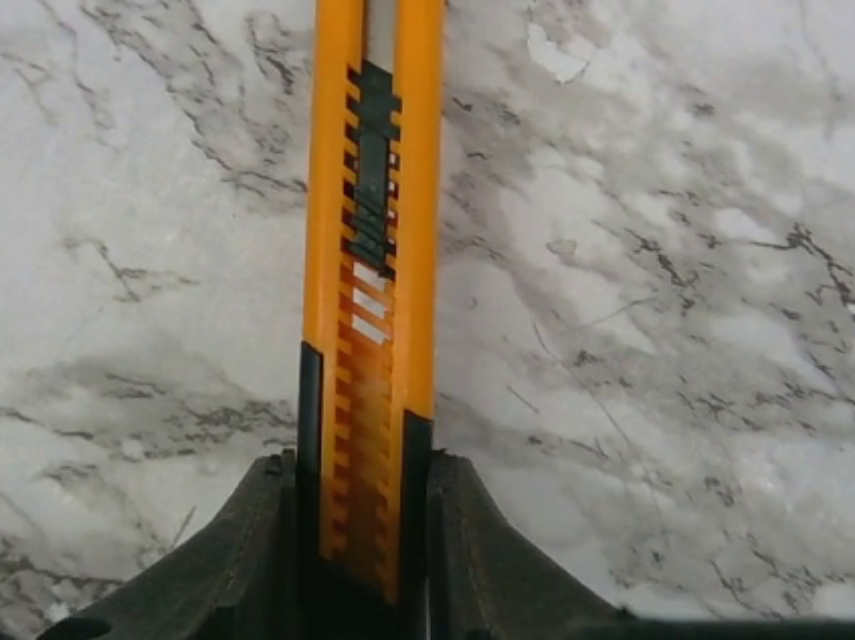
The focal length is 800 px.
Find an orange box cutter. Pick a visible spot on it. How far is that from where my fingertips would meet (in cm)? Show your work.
Where the fingertips would meet: at (375, 477), depth ≈ 14.9 cm
Orange box cutter: at (374, 120), depth ≈ 13.8 cm
Ahead = object depth − fingertip depth = 13.8 − 14.9 = -1.1 cm
Right of the fingertips ≈ 0.0 cm
Down from the fingertips ≈ -6.4 cm
Straight-line distance = √(ahead² + right² + down²) = √((-1.1)² + 0.0² + (-6.4)²) = 6.5 cm
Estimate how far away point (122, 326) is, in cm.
19.1
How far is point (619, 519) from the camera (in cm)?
18.5
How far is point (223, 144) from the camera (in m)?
0.19
